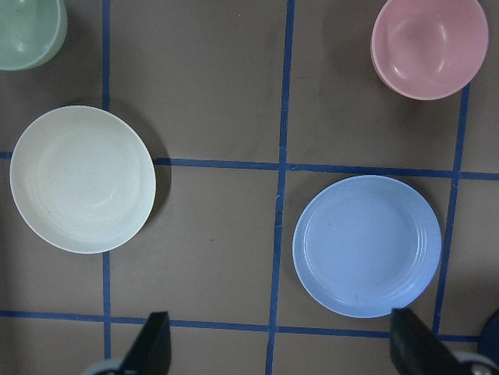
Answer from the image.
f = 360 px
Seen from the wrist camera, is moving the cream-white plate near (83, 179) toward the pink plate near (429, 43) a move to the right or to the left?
right
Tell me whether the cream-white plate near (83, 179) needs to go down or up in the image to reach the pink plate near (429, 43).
up
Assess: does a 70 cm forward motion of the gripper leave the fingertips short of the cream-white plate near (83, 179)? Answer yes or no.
no
